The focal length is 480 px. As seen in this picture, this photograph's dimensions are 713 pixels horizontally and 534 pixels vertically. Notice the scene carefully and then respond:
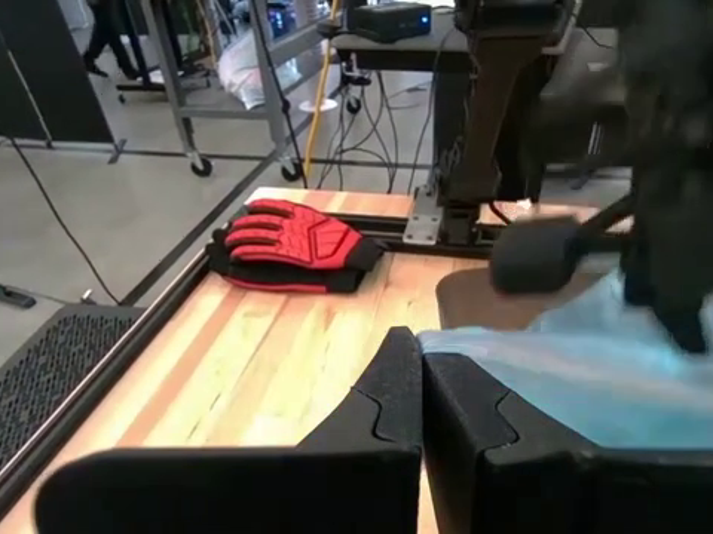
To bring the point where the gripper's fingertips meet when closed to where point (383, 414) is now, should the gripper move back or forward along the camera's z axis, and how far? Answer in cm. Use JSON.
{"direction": "back", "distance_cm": 4.3}

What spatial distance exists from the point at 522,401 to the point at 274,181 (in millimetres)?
2750

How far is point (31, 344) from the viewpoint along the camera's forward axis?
0.94 metres

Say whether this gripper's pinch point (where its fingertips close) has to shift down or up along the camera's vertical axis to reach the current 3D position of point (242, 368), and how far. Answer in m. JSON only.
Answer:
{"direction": "down", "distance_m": 0.101}

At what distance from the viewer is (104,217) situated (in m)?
2.56

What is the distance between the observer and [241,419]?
518 mm

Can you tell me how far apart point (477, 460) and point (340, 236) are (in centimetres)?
64.5

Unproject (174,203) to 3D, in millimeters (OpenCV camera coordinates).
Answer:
(-967, -337, 2612)

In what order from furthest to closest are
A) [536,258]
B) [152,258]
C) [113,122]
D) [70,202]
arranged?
[113,122], [70,202], [152,258], [536,258]

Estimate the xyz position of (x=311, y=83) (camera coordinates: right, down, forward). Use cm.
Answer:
(-27.2, -111.8, 295.4)

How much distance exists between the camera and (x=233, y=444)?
492 millimetres

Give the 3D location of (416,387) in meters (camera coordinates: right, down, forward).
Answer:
(0.010, 0.019, 0.076)

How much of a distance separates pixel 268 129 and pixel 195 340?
293.8cm

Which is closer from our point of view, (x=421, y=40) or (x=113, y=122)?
(x=421, y=40)

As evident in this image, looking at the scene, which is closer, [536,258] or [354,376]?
[536,258]

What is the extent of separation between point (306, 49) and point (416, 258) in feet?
7.54

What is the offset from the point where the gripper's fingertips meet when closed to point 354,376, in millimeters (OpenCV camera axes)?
(-17, 105, 444)

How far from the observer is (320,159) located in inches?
108.76

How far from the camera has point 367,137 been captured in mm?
2975

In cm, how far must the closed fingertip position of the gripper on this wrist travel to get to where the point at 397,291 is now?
56.3

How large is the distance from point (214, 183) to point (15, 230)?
1.01 metres

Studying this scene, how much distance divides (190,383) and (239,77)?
7.569ft

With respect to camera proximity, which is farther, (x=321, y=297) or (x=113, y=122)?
(x=113, y=122)

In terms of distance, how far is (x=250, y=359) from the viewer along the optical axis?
58.9 cm

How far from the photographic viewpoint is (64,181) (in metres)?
2.97

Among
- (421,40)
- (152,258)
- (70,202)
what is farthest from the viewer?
(70,202)

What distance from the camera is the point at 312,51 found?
2862 millimetres
